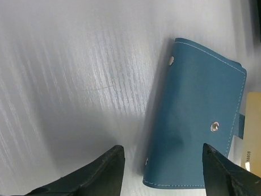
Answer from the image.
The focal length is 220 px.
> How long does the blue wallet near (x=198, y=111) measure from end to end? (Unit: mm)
107 mm
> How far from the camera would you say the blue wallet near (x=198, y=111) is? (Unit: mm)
163 mm
